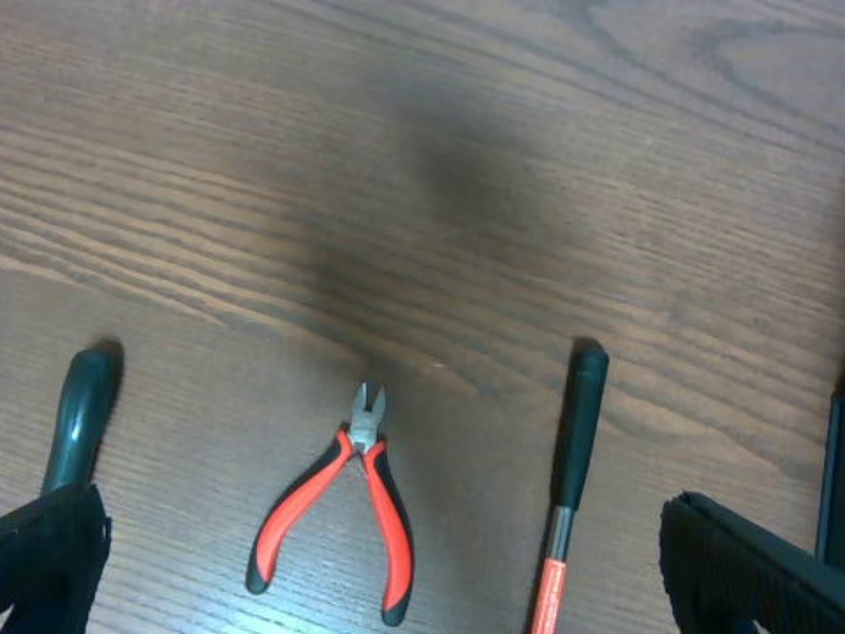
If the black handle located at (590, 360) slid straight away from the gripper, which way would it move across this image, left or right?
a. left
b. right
b
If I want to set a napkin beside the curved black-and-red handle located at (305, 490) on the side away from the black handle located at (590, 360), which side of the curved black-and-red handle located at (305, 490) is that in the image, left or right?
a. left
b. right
a
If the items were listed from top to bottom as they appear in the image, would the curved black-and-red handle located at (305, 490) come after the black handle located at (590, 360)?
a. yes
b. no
a
